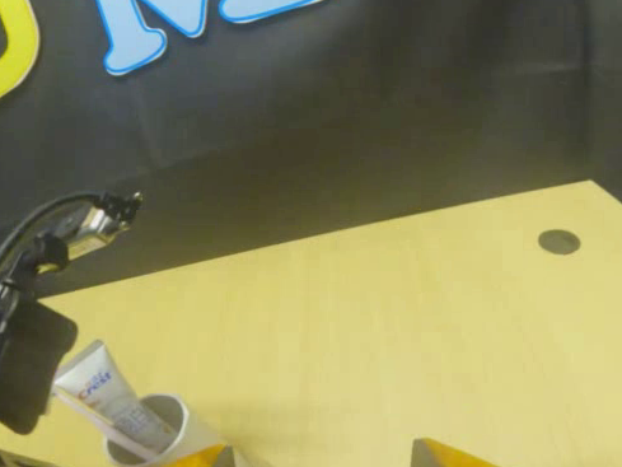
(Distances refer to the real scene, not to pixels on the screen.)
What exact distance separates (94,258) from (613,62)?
3.014 feet

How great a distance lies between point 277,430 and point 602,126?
0.612 metres

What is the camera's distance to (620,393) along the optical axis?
24.2 centimetres

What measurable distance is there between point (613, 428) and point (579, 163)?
461 millimetres

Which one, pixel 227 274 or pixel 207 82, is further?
pixel 227 274

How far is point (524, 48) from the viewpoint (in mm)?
442

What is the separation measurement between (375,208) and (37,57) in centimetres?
63.0

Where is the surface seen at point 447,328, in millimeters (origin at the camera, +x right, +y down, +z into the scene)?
(134, 105, 377)

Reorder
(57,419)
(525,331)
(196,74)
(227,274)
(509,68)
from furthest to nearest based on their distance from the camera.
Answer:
(227,274)
(196,74)
(509,68)
(57,419)
(525,331)

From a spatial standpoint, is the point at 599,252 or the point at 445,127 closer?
the point at 599,252

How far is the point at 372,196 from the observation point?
0.584 m

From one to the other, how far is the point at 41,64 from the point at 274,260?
54.7 centimetres

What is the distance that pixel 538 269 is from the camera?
0.414m

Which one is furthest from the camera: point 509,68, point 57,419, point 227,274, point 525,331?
point 227,274

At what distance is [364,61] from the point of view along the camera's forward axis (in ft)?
1.564

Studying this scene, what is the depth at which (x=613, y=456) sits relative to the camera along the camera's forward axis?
19.6 centimetres

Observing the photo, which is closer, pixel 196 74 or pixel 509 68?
pixel 509 68

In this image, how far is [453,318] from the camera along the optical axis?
0.388 metres

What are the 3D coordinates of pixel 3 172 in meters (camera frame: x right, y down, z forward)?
(-0.590, -0.152, 0.618)

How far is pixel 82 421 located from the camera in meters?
0.386

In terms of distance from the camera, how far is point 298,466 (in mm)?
277

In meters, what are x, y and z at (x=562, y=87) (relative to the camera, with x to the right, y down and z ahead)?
(0.346, -0.243, 0.462)

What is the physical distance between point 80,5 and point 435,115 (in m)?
0.566
